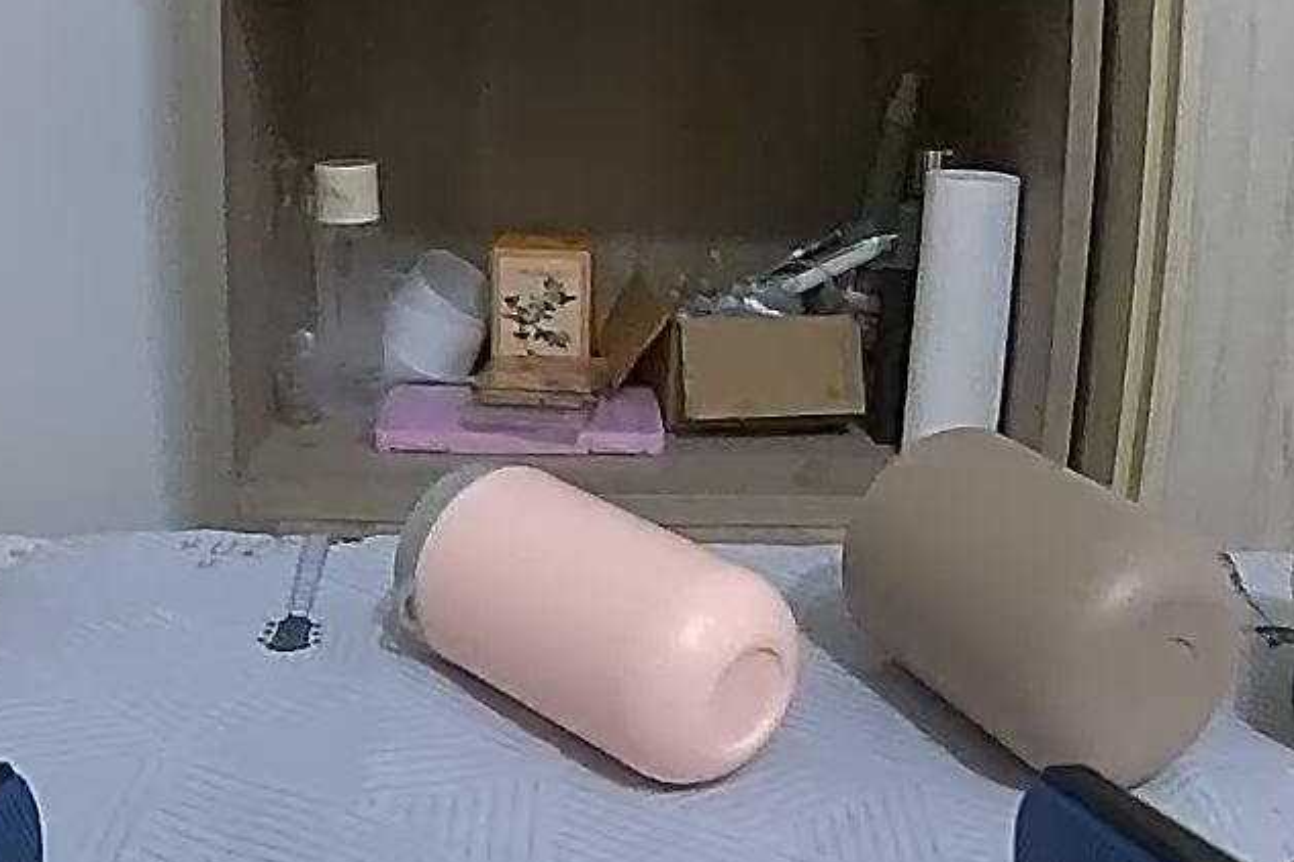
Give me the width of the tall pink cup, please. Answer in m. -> approx. 0.057 meters
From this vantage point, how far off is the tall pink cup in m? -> approx. 0.369 meters
